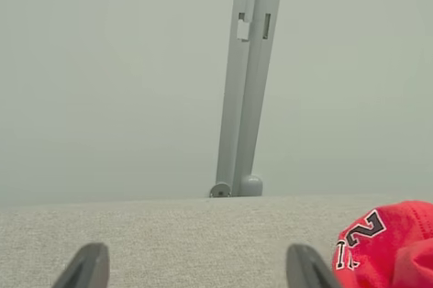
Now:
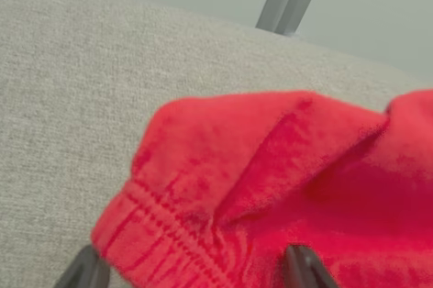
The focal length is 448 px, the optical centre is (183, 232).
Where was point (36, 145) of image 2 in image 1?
out of view
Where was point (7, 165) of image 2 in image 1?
out of view
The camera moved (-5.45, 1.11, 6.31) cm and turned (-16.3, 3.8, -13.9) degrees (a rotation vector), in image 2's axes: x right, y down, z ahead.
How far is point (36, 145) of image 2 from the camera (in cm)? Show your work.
In image 1: out of view, so can't triangulate
Estimated depth ~ 18.5 cm
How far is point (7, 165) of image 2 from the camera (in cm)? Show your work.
In image 1: out of view, so can't triangulate
Estimated depth ~ 17.4 cm
